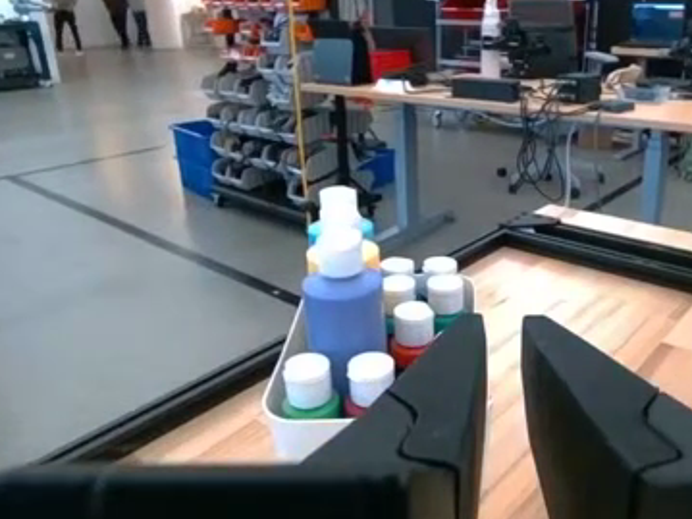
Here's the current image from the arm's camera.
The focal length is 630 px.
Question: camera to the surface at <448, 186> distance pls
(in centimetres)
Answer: Approximately 391.8 cm

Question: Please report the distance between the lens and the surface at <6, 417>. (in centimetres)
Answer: Approximately 203.9 cm

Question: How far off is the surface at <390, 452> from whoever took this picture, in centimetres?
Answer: Approximately 6.2 cm

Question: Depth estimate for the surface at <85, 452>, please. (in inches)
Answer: Approximately 18.2 in

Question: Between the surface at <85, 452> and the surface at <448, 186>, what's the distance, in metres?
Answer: Approximately 3.604 m

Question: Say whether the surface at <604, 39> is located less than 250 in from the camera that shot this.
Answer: Yes

